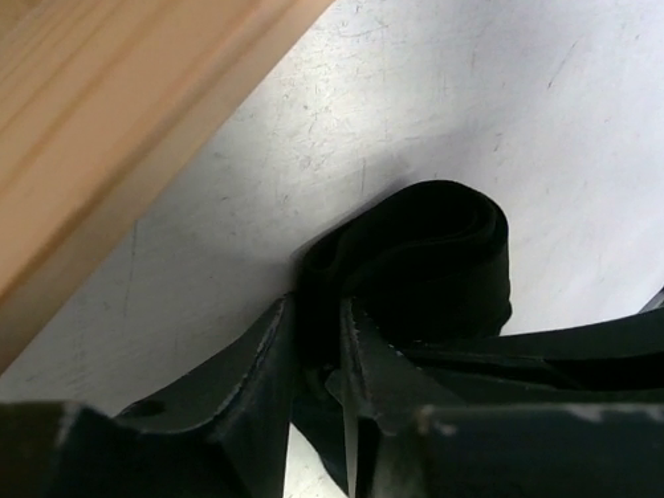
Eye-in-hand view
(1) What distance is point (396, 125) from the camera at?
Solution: 0.153 metres
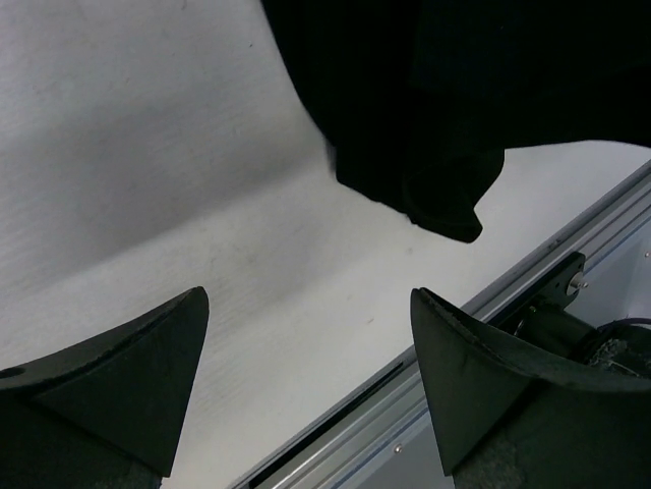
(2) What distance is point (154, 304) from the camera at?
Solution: 0.190 metres
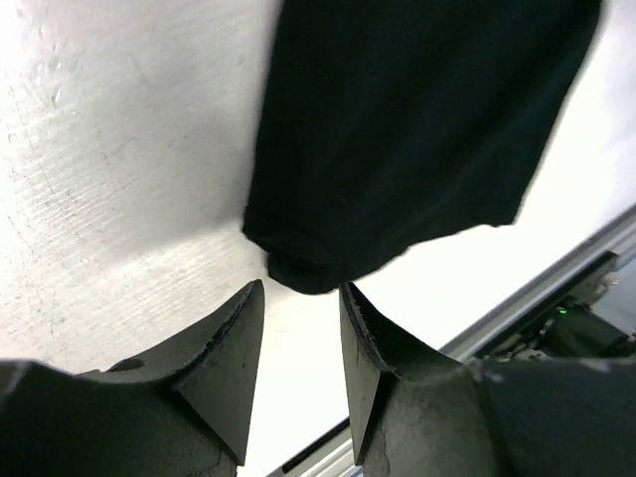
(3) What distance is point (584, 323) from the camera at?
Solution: 0.370 metres
